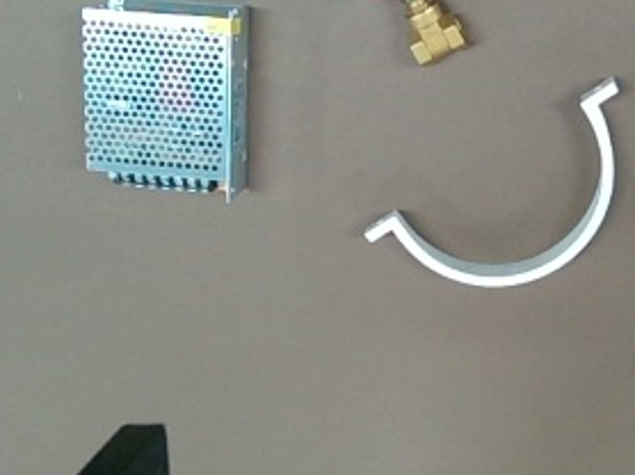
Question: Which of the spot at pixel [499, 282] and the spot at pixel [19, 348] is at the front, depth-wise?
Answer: spot at pixel [499, 282]

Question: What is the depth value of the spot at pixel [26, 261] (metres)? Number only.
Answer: 0.706

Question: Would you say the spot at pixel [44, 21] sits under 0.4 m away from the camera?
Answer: no

